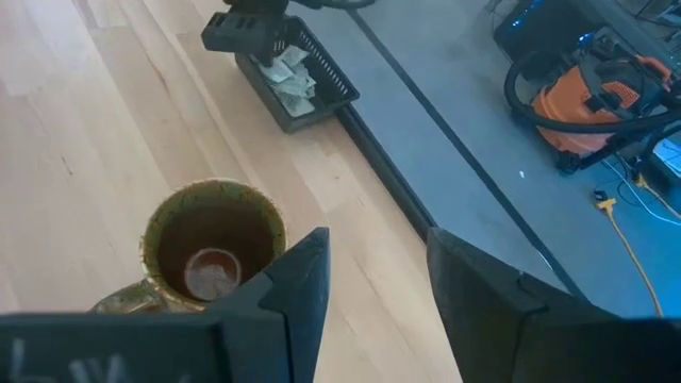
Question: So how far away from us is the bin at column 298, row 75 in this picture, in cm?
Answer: 44.8 cm

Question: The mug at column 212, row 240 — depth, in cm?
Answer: 32.3 cm

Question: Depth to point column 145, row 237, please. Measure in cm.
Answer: 23.0 cm

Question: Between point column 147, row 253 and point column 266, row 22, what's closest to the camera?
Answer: point column 147, row 253

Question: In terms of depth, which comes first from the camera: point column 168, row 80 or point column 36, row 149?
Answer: point column 36, row 149

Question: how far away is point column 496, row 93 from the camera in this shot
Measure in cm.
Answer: 225.5 cm

